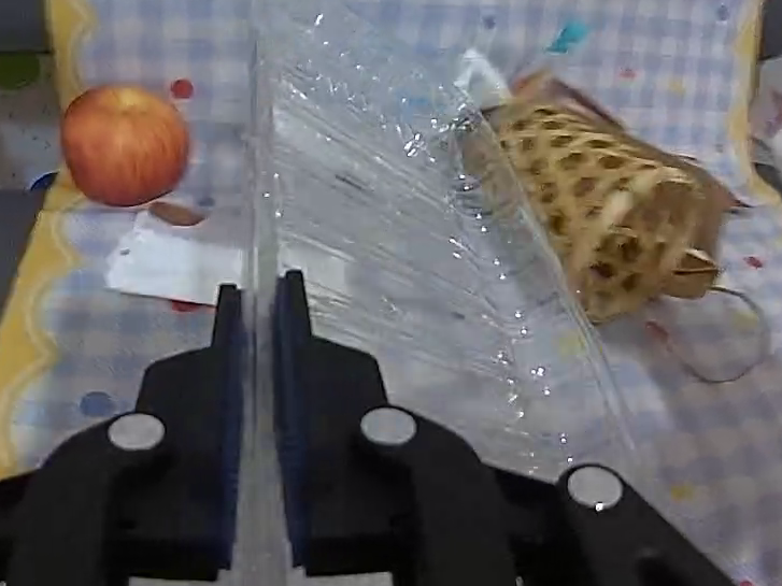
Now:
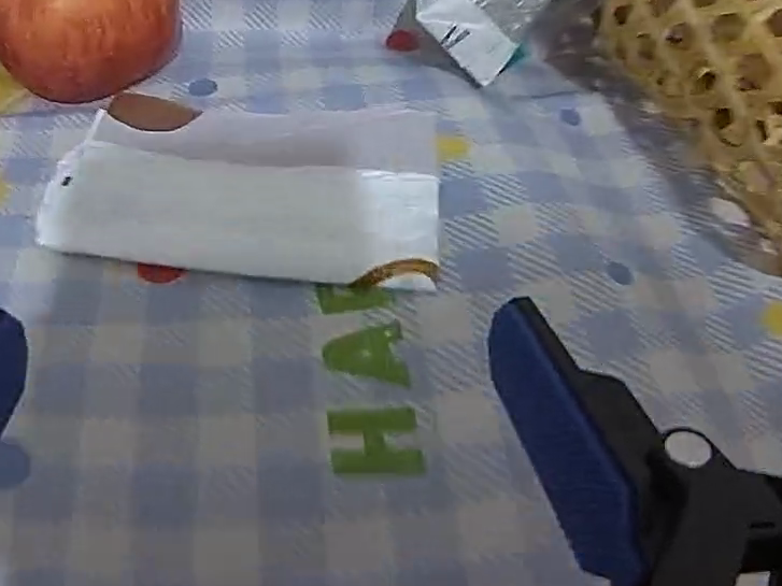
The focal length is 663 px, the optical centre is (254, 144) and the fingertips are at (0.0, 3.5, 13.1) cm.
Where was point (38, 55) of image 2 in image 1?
[102, 174]
